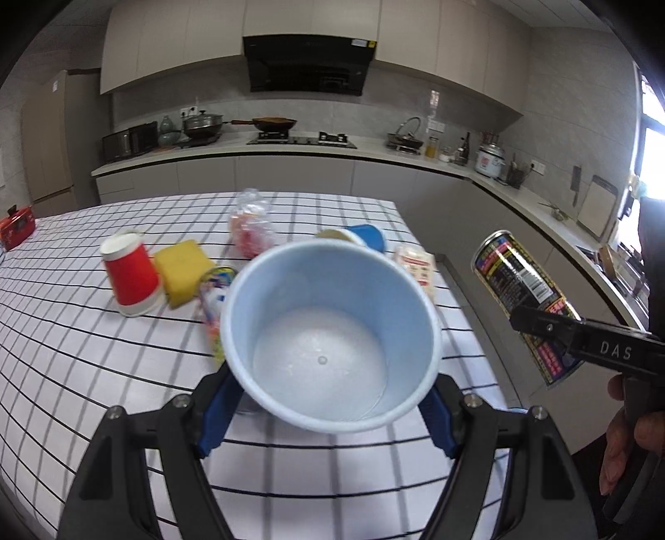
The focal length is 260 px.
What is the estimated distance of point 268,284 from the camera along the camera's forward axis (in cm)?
11.4

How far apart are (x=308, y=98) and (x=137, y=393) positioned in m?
2.099

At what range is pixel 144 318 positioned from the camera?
8.85 inches

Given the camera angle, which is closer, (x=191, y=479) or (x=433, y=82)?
(x=191, y=479)

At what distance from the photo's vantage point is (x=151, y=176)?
1376 mm

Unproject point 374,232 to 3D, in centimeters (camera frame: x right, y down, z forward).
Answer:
(6.1, -6.3, 30.3)

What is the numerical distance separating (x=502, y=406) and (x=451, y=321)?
0.117m

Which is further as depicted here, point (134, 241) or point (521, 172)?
point (521, 172)

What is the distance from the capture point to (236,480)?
12.6 cm

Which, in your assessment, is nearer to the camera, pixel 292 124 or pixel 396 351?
pixel 396 351

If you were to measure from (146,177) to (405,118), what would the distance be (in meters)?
2.054

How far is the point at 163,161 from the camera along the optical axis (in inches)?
52.92

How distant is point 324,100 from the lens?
1.605m

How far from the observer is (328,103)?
5.325 feet

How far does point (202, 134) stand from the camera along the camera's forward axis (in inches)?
57.07

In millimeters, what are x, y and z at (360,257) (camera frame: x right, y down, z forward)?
(18, -13, 122)

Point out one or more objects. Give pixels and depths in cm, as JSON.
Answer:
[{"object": "yellow sponge block", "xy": [181, 269], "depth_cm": 25.9}]

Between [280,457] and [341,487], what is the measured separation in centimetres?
4.7
